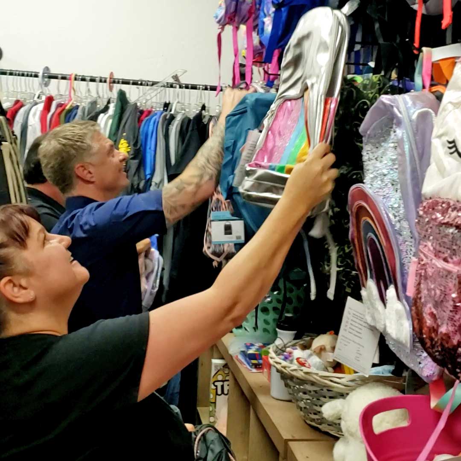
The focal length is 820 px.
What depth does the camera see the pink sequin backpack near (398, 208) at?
1473 millimetres
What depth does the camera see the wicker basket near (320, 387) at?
1701 millimetres
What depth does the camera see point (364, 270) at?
1613 millimetres
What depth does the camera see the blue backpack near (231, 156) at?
2037 millimetres
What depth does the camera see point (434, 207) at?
1280 millimetres
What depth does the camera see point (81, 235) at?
2008 millimetres
